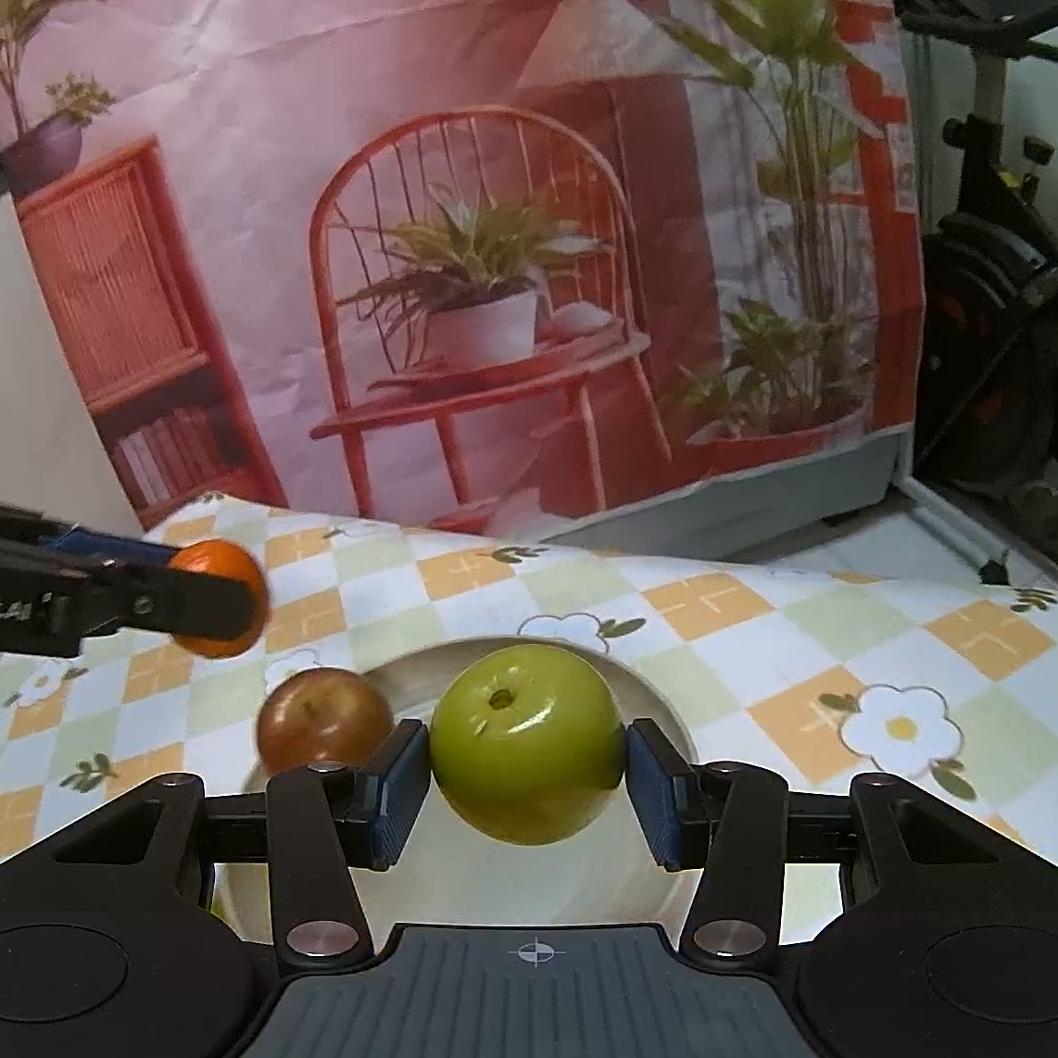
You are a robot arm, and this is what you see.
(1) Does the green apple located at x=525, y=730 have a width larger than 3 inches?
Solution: no
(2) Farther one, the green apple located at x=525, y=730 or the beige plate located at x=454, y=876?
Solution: the beige plate
